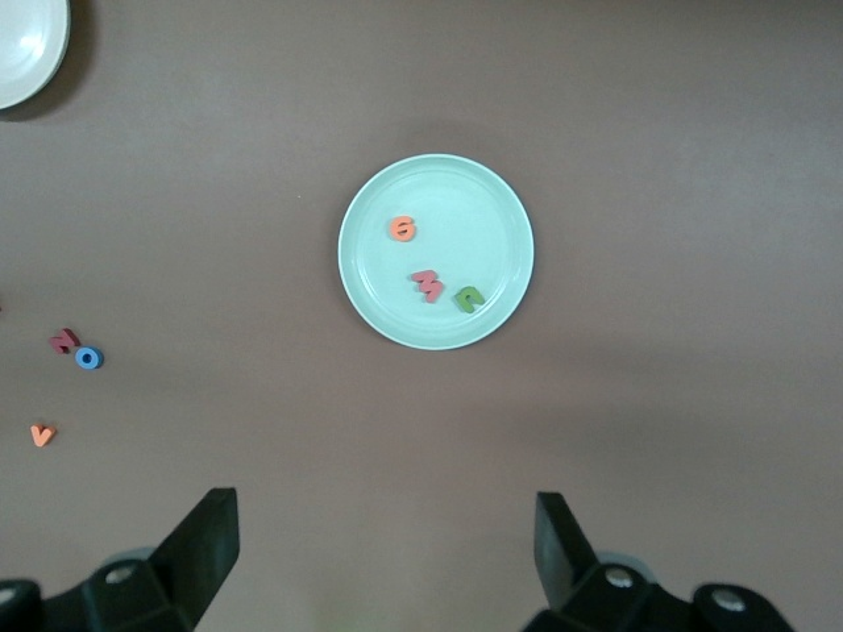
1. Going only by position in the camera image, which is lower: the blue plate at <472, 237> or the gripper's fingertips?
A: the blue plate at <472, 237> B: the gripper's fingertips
B
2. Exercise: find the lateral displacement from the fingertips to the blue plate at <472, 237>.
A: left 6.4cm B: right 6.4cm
B
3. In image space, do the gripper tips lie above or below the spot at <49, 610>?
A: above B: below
A
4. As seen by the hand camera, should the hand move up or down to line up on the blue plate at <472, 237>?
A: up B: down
A
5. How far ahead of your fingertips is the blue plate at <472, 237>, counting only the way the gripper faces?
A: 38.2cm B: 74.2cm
A
